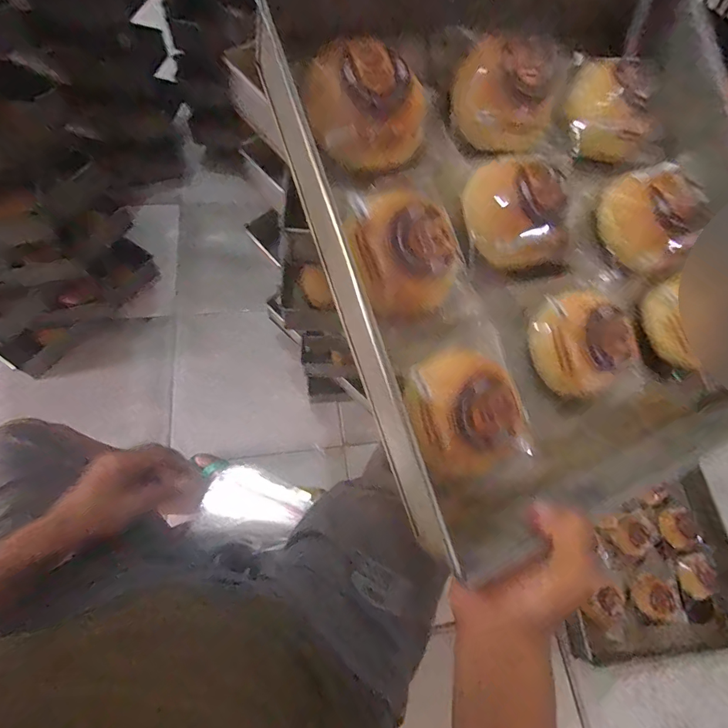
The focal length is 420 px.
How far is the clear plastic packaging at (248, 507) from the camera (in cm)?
58.2
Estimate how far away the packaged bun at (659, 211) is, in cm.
38.9
